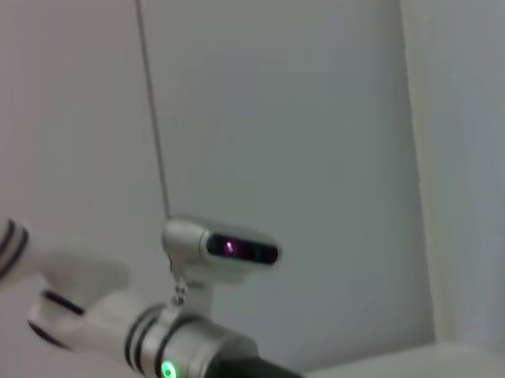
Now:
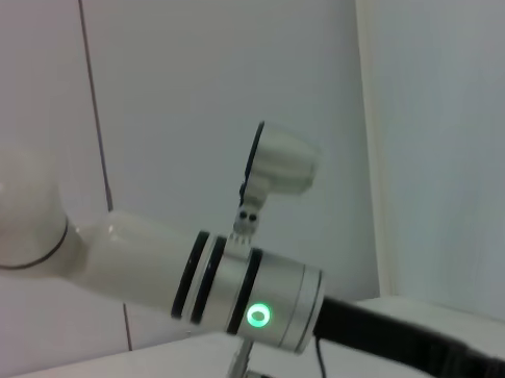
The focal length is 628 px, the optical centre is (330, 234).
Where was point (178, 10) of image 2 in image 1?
[242, 80]
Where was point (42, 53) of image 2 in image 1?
[117, 127]
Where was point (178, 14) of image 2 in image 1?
[242, 83]
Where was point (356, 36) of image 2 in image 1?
[411, 94]
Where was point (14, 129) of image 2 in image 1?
[92, 199]
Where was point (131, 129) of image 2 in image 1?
[199, 194]
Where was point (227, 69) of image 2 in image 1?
[288, 132]
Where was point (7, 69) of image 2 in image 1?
[86, 143]
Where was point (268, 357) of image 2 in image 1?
out of view
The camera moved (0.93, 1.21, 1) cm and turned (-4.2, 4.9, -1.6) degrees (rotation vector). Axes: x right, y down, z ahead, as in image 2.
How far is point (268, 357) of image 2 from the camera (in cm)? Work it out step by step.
In image 1: out of view, so can't triangulate
Depth by eye ≈ 74.4 cm
